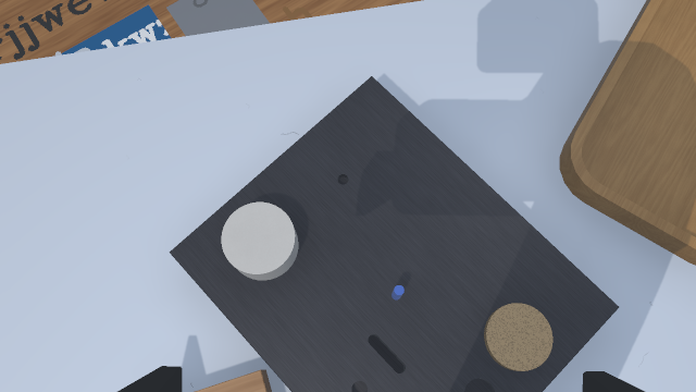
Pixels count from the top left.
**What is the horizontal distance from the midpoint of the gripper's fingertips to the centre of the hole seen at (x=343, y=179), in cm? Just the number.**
12

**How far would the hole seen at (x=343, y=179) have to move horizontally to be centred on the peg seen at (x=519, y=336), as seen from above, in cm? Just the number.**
14

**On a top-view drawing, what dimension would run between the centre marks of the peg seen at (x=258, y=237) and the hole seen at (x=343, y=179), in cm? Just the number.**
7

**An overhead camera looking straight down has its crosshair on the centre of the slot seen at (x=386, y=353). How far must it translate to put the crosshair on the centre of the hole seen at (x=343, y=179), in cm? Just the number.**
11

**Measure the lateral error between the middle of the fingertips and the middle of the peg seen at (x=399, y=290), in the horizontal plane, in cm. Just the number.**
5

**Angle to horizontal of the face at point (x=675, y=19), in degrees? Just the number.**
0

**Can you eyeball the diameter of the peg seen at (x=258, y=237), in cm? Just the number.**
4

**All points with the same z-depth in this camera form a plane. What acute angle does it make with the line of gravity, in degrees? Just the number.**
73

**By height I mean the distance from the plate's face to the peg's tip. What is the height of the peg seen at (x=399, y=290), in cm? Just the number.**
2

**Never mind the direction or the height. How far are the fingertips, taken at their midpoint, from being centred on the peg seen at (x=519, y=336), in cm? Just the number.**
9

